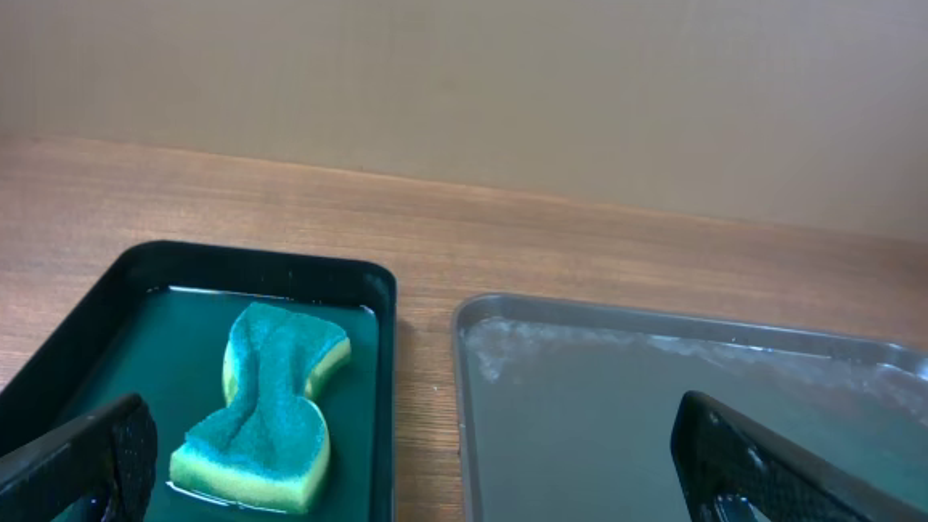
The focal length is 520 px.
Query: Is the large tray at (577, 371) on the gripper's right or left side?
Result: Right.
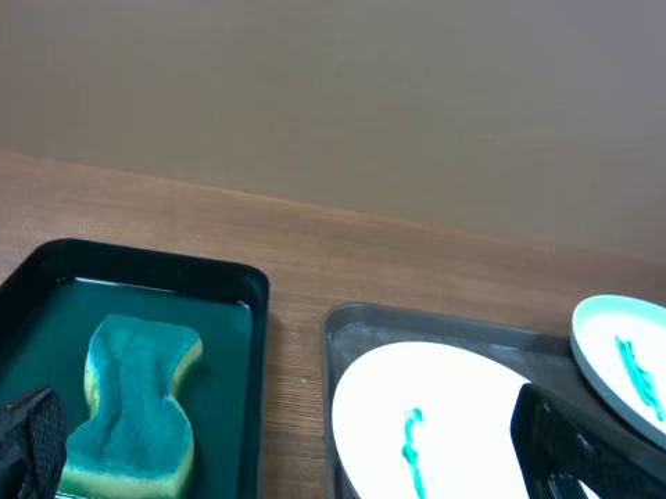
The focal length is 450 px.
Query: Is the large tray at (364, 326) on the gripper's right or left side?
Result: Right.
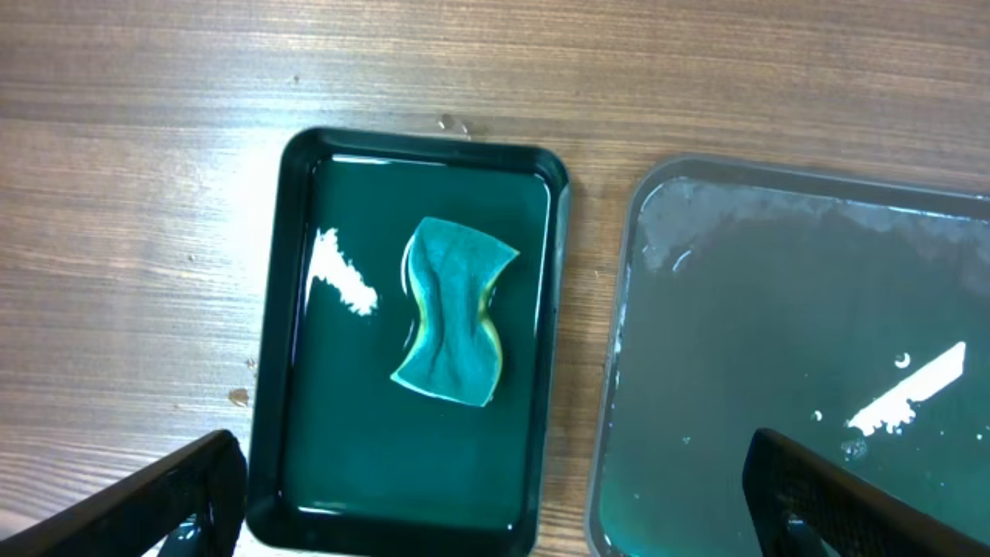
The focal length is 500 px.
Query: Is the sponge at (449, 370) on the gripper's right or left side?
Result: Left.
